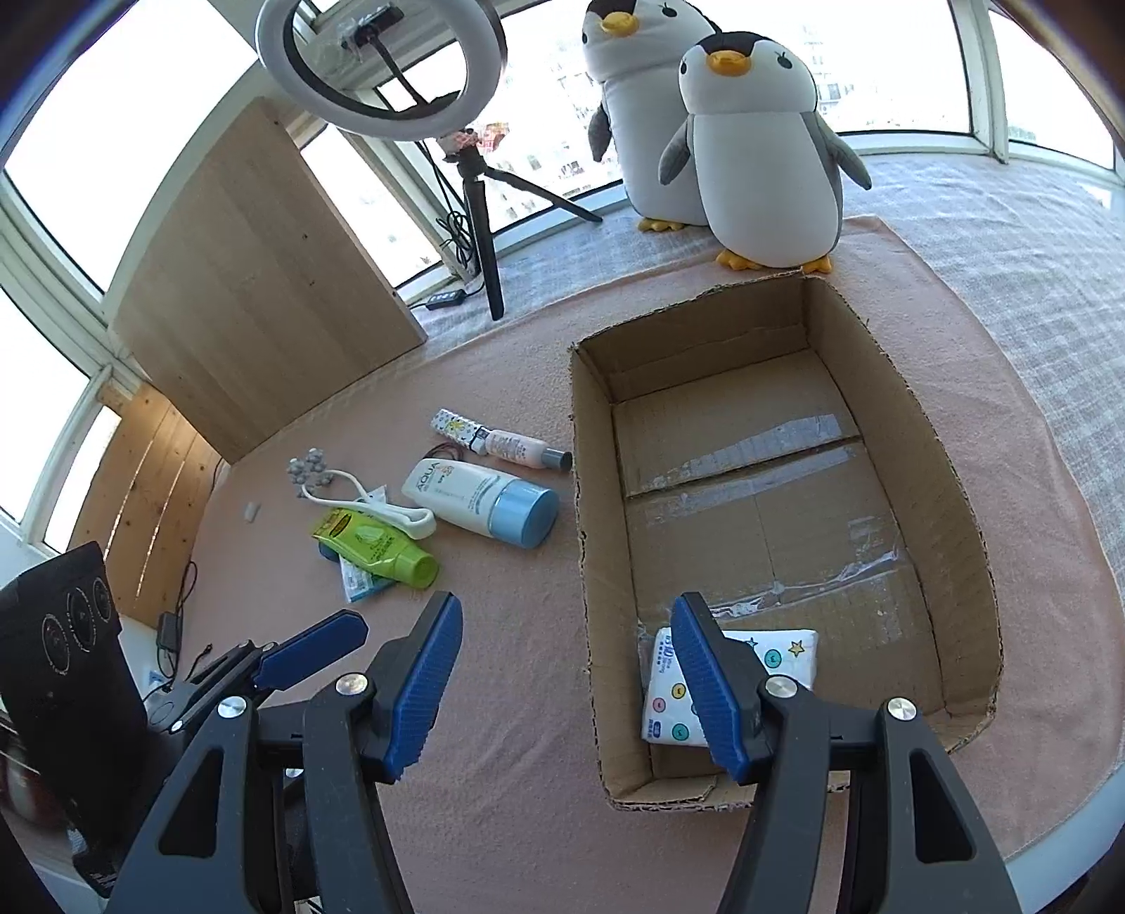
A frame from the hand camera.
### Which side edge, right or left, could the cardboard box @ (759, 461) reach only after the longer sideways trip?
left

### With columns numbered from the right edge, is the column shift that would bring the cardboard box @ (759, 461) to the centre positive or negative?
positive

